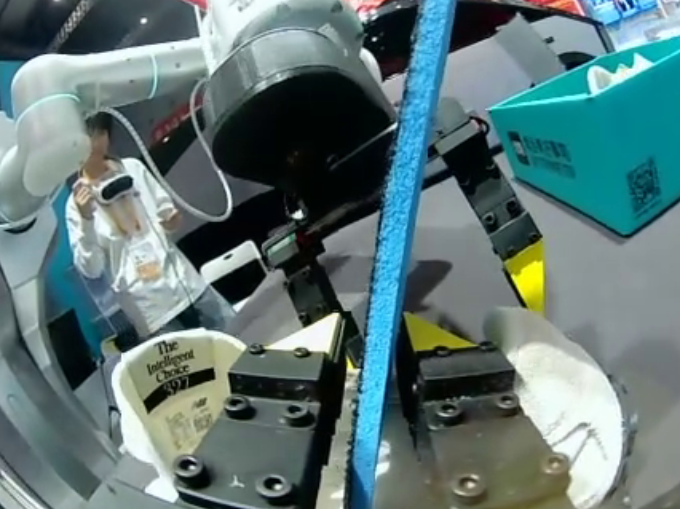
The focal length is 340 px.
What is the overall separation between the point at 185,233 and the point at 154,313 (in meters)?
1.514

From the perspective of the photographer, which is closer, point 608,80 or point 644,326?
point 644,326

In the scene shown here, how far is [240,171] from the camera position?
13.6 centimetres

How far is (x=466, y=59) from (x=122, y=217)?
2.399 m

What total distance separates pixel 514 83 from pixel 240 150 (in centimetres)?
265.0

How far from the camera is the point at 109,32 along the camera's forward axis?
13.079 ft

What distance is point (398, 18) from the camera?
201.9 cm

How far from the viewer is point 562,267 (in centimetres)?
27.5

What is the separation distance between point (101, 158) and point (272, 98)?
1.464 meters

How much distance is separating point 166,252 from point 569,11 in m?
3.216

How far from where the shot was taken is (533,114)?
1.082ft

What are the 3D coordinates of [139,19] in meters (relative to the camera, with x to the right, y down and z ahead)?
(-3.694, -3.828, 4.090)

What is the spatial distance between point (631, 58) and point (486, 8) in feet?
7.239

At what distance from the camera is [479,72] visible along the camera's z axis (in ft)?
6.798

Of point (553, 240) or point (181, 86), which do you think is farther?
point (181, 86)

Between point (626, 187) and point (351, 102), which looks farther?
point (626, 187)

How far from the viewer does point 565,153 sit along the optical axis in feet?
0.975

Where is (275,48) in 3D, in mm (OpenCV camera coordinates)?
(-25, -72, 103)

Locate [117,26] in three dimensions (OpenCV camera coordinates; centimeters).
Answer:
(-410.0, -368.5, 396.2)

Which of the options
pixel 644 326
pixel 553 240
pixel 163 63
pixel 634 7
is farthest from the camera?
pixel 634 7

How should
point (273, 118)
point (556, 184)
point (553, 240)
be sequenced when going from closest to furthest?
point (273, 118) → point (553, 240) → point (556, 184)

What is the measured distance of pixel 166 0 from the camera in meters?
3.942

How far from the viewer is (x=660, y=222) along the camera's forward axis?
21.4 cm
